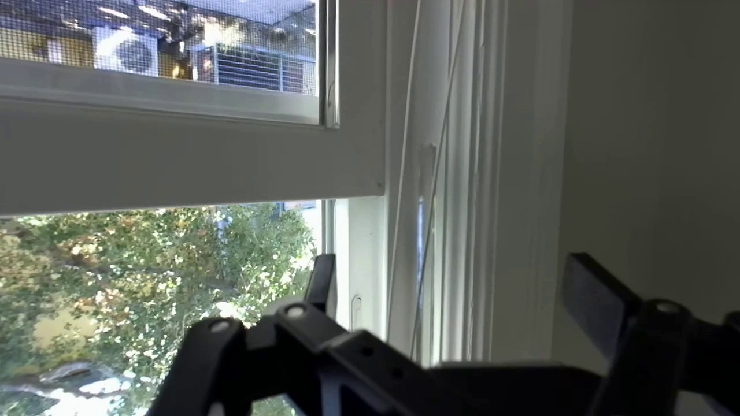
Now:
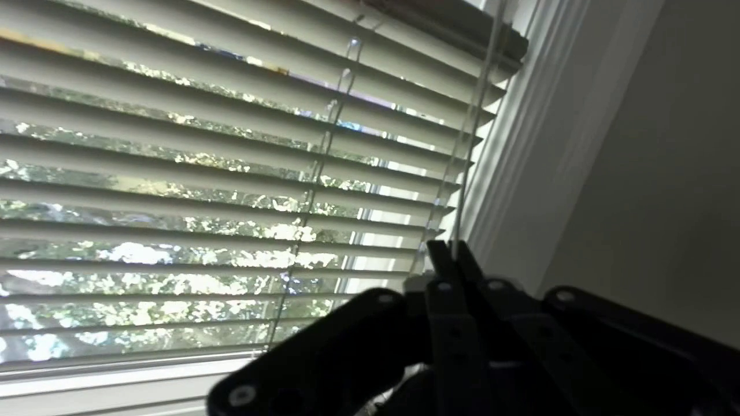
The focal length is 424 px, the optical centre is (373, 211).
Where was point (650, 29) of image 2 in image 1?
[559, 205]
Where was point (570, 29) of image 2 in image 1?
[488, 257]
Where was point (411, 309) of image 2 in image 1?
on the gripper
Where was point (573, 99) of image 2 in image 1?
[514, 311]
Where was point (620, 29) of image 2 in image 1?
[533, 225]
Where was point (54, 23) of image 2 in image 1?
out of view
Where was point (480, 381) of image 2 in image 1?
on the gripper
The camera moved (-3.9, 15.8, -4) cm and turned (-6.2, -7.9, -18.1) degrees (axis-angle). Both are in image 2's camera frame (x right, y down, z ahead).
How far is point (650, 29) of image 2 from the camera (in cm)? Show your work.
Same point in image 1: (559, 205)
Lens distortion: small
Corrected for the turn = (559, 205) rotated by (6.2, 7.9, 18.1) degrees = (632, 230)
Disparity in y = 230 − 29 = 201 px
Pixels from centre = 230 − 211 = 19 px
Depth = (focal length × move down − pixels from centre × move ahead) ÷ disparity = (424 × 15.8 − 19 × (-4)) ÷ 201 = (6699.2 − (-76)) ÷ 201 = 6775.2 ÷ 201 = 33.7 cm
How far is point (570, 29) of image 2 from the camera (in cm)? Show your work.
Same point in image 1: (488, 257)
Lens distortion: small
Corrected for the turn = (488, 257) rotated by (6.2, 7.9, 18.1) degrees = (537, 257)
Disparity in y = 257 − 29 = 228 px
Pixels from centre = 257 − 211 = 46 px
Depth = (focal length × move down − pixels from centre × move ahead) ÷ disparity = (424 × 15.8 − 46 × (-4)) ÷ 228 = (6699.2 − (-184)) ÷ 228 = 6883.2 ÷ 228 = 30.2 cm
